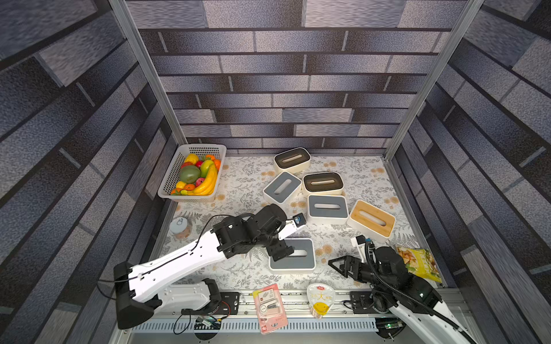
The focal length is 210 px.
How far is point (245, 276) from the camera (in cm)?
81.8
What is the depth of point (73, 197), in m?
0.562
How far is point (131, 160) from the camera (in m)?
0.784
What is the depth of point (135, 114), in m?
0.805
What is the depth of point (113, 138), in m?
0.698
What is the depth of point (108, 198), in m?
0.676
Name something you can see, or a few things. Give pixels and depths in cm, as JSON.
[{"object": "yellow toy banana bunch", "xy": [206, 188], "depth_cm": 97.9}, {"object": "yellow smiley snack cup", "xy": [320, 296], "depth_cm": 68.9}, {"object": "orange toy fruit", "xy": [217, 162], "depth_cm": 111.7}, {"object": "green toy mango", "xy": [189, 174], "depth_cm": 103.0}, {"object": "pink blister pack", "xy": [270, 308], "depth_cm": 72.3}, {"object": "yellow-green toy pear", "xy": [205, 164], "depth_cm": 107.7}]
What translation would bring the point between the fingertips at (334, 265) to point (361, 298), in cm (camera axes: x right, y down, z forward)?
10.3, 12.8, 1.3
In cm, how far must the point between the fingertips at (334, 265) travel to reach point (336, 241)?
17.1
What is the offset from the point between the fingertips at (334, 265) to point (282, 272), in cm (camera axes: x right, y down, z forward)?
-18.5, 6.2, 7.3
